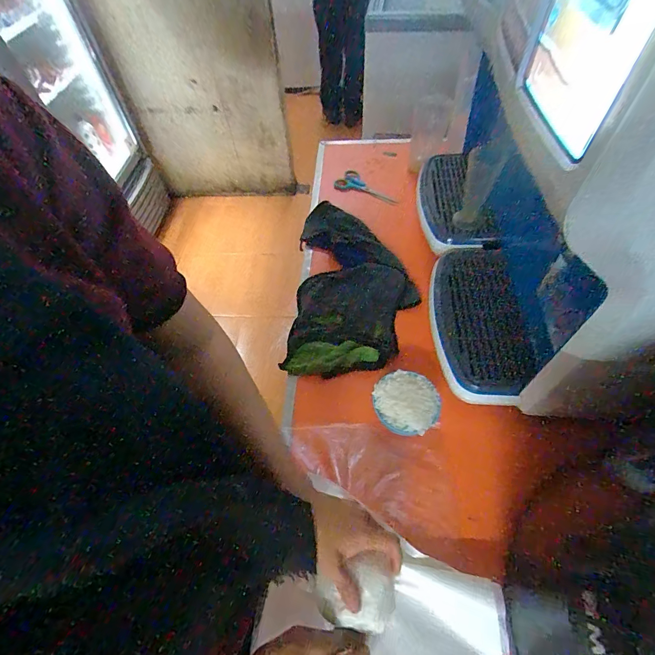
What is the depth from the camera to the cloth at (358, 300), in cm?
66.0
